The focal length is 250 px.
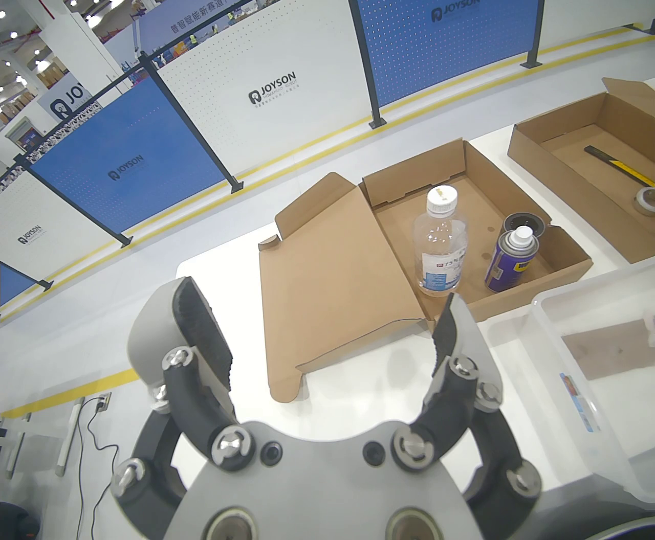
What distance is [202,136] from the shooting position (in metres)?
2.07

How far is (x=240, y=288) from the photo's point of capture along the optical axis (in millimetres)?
544

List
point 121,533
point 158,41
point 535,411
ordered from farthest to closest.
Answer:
point 158,41 → point 121,533 → point 535,411

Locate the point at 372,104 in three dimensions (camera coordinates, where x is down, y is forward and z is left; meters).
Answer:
(-1.550, 2.096, -0.433)

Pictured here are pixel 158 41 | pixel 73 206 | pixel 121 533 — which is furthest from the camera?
pixel 73 206

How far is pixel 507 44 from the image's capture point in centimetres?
184.2

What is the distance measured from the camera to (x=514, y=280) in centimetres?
32.6

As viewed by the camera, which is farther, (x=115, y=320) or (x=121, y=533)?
(x=115, y=320)

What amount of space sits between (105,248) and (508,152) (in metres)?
3.66

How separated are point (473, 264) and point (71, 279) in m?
3.89

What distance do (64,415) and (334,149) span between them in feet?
9.66

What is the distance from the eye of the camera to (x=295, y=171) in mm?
2190

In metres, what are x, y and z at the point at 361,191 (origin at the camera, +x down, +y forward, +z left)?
(-0.183, 0.499, -0.079)

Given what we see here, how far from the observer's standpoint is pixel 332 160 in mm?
2090

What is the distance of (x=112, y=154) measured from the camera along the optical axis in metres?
2.01

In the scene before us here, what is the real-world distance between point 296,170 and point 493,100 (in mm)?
1689

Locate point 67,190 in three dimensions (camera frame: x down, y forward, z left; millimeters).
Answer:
(-855, 2149, 2416)

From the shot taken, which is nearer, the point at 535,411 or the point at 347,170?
the point at 535,411

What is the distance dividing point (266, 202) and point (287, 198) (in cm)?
20.3

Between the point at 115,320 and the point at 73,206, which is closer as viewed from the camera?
the point at 115,320

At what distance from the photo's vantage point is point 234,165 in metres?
2.33

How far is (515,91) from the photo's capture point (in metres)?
1.80

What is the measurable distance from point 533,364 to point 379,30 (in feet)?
7.92
